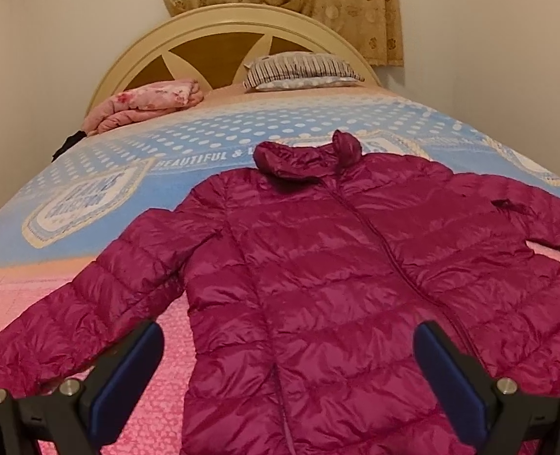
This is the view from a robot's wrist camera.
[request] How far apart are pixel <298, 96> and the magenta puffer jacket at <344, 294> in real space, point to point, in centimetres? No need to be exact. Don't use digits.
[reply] one hundred fourteen centimetres
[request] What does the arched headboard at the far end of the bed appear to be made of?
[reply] The headboard appears to be made of wood.
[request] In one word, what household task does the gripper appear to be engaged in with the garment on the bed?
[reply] Folding
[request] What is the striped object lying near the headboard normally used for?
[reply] It is a pillow, which is normally used to support the head while resting or sleeping.
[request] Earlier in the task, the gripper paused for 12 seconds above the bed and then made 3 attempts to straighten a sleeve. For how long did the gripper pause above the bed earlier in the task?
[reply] The gripper paused above the bed for 12 seconds.
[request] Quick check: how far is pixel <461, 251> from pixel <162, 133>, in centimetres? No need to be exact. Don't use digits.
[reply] eighty-six centimetres
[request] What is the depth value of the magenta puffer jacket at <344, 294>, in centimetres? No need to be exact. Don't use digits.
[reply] twenty-five centimetres
